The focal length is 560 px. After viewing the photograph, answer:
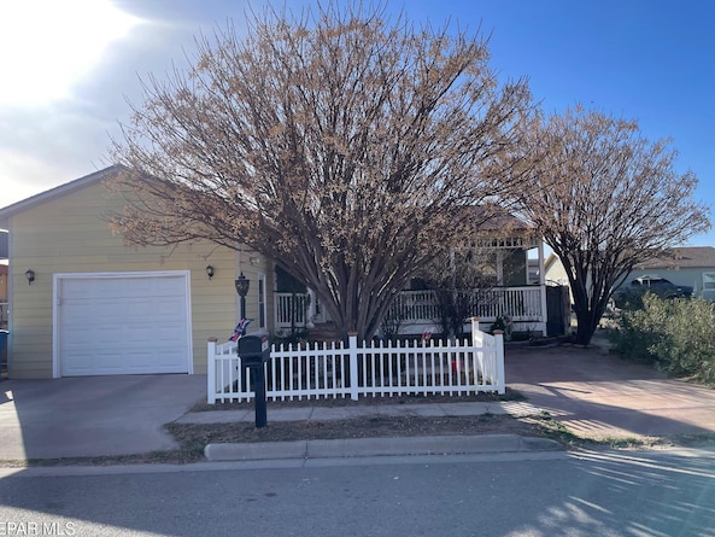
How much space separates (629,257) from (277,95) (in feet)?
35.0

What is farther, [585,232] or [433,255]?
[585,232]

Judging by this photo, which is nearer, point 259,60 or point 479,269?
point 259,60

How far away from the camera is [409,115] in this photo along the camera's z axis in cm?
890

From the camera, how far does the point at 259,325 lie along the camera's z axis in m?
14.4

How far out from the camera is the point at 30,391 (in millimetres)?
10765

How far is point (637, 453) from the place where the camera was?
6.47m

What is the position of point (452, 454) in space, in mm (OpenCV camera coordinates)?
(1123, 2187, 6557)

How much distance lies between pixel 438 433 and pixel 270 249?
4.48 metres

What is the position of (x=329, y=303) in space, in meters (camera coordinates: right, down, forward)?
(-0.50, 0.63, 10.07)

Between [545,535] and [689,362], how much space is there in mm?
8028

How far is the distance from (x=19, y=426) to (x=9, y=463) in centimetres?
180

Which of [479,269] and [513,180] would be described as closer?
[513,180]

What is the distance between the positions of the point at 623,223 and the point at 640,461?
963 centimetres

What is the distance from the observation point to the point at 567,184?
13.1 m

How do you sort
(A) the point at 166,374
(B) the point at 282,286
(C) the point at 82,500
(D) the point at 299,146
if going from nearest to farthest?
(C) the point at 82,500, (D) the point at 299,146, (A) the point at 166,374, (B) the point at 282,286

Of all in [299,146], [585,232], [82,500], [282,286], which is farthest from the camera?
[282,286]

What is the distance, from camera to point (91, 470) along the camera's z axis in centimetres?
627

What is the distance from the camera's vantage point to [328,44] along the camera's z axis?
29.3ft

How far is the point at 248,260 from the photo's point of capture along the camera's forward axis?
13.4 metres

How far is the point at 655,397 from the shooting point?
9.13 metres

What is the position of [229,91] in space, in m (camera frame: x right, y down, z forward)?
(-2.07, -2.87, 9.03)

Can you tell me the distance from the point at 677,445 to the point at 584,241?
886 centimetres
